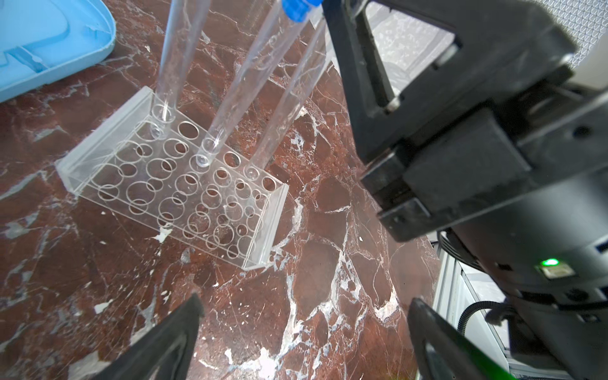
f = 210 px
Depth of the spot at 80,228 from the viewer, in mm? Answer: 134 mm.
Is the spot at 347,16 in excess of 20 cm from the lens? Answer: no
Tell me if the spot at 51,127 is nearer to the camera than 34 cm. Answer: yes
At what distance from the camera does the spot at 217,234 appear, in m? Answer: Maybe 0.183 m.
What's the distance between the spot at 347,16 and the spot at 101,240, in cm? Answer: ~18.7 cm
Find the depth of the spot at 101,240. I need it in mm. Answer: I'd say 139 mm.
